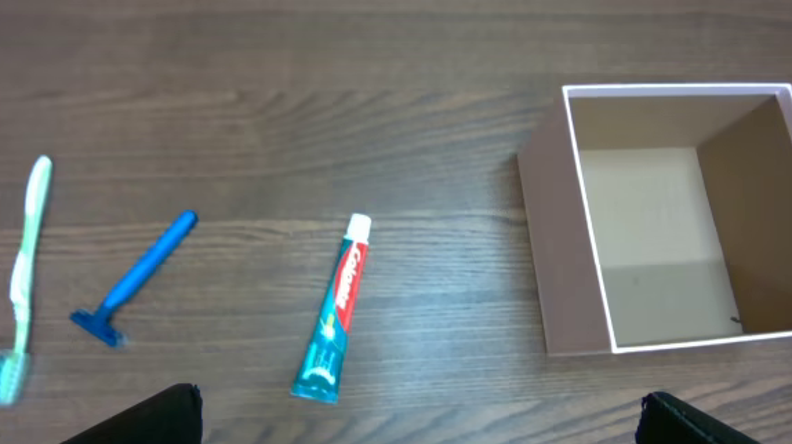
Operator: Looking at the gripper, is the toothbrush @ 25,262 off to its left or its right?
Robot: Left, that's it.
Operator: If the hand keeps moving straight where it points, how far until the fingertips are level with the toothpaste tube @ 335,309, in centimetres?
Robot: Close to 21.6 cm.
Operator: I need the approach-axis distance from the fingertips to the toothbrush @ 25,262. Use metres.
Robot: Around 0.226 m forward.
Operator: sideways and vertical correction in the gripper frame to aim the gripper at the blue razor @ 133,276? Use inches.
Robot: To line the gripper up with the blue razor @ 133,276 in its own frame, it should move 8.5 in to the left and 3.7 in down.
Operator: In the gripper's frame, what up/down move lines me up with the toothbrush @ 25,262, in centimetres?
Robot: For the arm to point straight at the toothbrush @ 25,262, its up/down shift in the gripper's frame is 8.5 cm down.
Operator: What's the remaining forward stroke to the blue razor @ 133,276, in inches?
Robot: I'd say 8.6 in.
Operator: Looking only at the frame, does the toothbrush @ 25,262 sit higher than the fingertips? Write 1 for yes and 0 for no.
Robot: 1.
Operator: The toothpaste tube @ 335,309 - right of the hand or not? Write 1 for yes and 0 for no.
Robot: 0
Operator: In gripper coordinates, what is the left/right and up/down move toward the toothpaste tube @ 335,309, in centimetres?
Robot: You'd move 6.6 cm to the left and 11.9 cm down.
